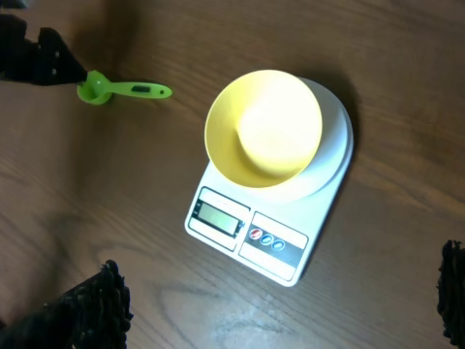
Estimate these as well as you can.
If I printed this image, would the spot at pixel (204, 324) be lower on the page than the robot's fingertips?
Yes.
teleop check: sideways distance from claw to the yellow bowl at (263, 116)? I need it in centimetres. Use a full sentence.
The lateral shift required before the jaws line up with the yellow bowl is 1.2cm left.
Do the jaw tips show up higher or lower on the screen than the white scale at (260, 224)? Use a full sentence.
The jaw tips are lower in the photo.
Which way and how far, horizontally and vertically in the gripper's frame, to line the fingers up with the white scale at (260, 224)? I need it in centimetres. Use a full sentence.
The in-plane displacement from the gripper axis to the white scale at (260, 224) amounts to 1.6cm left and 12.8cm down.
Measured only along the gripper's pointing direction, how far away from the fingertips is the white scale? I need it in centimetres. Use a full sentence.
Projected onto the approach axis, the distance from the fingertips to the white scale comes to 22.6cm.
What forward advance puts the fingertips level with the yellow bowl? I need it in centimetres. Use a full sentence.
Along the tool axis, the yellow bowl sits beyond the tool tip by 27.1cm.
